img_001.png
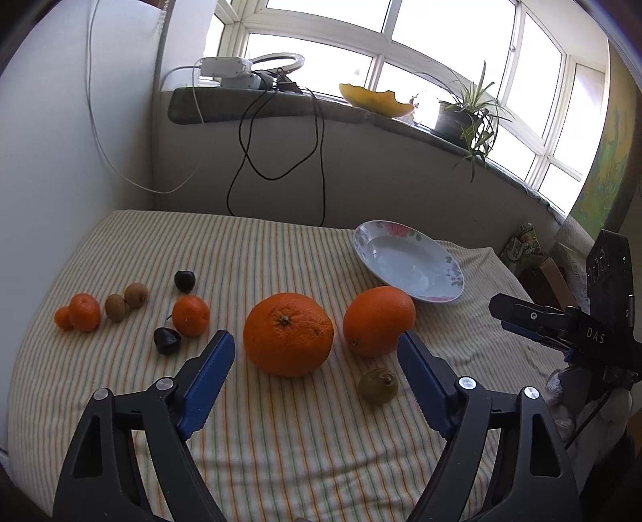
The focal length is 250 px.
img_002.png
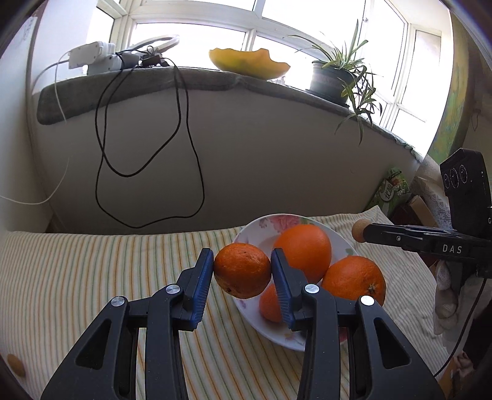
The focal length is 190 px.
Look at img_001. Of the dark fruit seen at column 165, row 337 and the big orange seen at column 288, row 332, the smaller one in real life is the dark fruit.
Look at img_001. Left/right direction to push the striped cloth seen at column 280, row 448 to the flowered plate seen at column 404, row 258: right.
